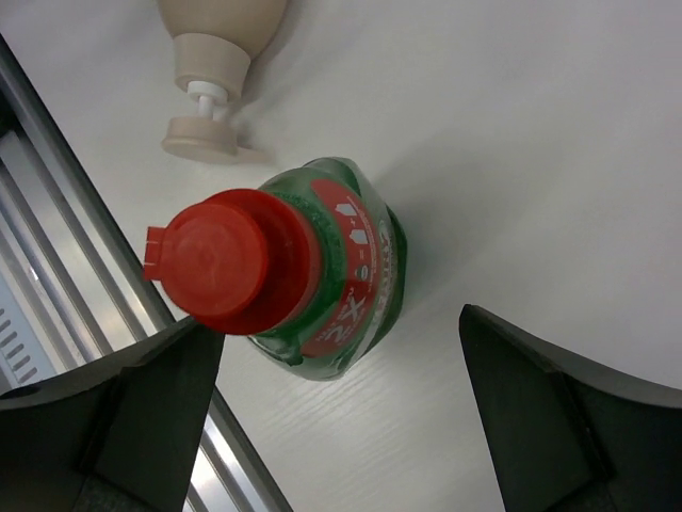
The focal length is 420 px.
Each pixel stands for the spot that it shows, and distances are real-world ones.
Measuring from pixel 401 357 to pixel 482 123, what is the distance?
0.156 metres

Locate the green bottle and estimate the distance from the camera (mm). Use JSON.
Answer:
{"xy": [320, 288], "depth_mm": 92}

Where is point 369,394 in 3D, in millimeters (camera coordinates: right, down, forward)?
(15, 85, 267)

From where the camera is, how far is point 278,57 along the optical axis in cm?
28.7

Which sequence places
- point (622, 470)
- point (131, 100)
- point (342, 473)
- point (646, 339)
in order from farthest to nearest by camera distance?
point (131, 100)
point (342, 473)
point (646, 339)
point (622, 470)

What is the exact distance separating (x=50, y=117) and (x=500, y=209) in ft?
1.135

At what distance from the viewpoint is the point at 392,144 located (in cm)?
27.0

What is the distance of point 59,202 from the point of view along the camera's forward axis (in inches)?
12.51

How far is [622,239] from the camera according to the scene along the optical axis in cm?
24.2

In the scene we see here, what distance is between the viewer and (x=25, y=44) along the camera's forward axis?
0.328m

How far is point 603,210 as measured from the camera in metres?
0.245

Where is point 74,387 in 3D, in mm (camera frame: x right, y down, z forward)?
(-51, 24, 77)

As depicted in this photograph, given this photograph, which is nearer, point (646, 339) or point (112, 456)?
point (112, 456)

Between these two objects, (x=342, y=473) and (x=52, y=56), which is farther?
(x=52, y=56)

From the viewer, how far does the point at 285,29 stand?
287 millimetres

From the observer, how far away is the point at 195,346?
0.122m

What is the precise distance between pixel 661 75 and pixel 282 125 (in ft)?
0.761

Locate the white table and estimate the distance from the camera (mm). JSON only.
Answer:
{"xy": [512, 128], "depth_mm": 256}

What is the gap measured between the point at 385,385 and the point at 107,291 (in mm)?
213
